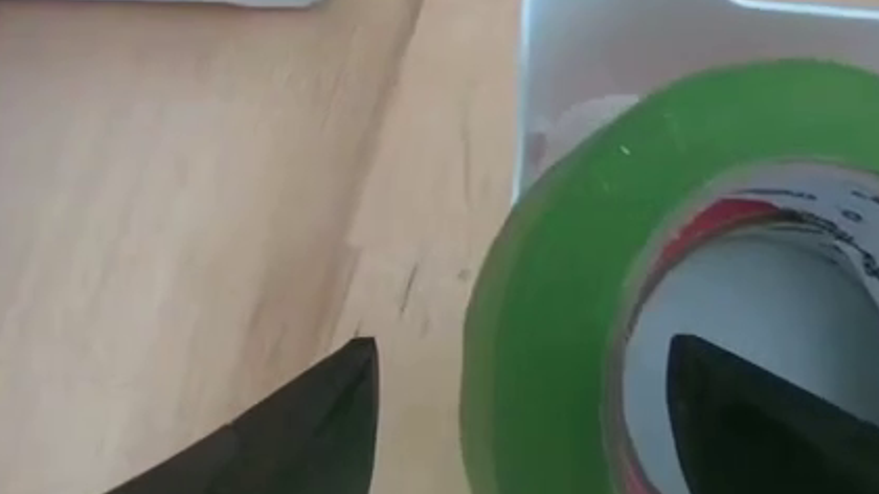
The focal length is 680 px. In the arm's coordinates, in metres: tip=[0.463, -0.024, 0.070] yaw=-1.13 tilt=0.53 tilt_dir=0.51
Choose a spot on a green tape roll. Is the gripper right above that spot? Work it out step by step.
Green tape roll: pixel (534, 350)
Going straight down, the gripper lands at: (531, 364)
Gap right in the picture: about 0.000 m
Gap up in the picture: about 0.002 m
Picture right, in the arm's axes = (cos(yaw), sin(yaw)) = (cos(-1.13), sin(-1.13)) = (0.427, -0.904)
Picture up, in the arm's axes = (-sin(yaw), cos(yaw)) = (0.904, 0.427)
Move = gap right * picture right + gap up * picture up = 0.000 * (0.427, -0.904) + 0.002 * (0.904, 0.427) = (0.002, 0.001) m
Goal = tip + move = (0.463, -0.024) + (0.002, 0.001) = (0.465, -0.023) m
Length of the move = sqrt(0.002^2 + 0.001^2) = 0.002 m
Lined up (within 0.02 m)? 0.002 < 0.02, so yes
